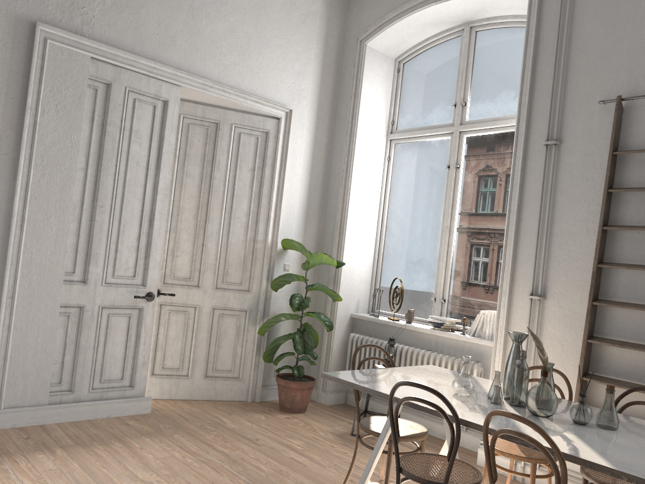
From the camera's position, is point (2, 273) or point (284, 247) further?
point (284, 247)

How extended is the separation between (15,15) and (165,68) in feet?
3.72

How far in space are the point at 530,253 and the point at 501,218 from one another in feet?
2.72

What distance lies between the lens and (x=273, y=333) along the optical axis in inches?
222

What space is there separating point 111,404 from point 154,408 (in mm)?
468

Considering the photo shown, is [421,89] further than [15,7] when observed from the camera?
Yes

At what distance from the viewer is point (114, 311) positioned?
4.57 meters

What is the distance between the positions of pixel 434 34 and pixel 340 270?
8.55 ft

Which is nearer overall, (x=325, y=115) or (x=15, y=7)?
(x=15, y=7)

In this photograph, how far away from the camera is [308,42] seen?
18.8 feet

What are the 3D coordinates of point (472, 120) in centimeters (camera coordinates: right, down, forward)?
(143, -120, 532)

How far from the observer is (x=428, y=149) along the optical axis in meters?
5.70

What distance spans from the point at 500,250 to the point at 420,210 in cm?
100

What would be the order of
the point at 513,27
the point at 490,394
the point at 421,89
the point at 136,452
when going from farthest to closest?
1. the point at 421,89
2. the point at 513,27
3. the point at 136,452
4. the point at 490,394

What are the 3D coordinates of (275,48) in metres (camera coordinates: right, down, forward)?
(-0.46, -1.94, 5.47)

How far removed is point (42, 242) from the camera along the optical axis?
13.6 feet

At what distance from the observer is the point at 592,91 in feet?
13.2

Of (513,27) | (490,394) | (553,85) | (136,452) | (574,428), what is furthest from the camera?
(513,27)

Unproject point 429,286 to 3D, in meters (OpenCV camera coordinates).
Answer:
(1.06, 0.39, 5.52)

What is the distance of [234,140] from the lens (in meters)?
5.43

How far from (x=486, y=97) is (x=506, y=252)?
1.69 meters

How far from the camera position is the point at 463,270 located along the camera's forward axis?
17.2 ft

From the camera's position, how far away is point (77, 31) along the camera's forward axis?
4224mm
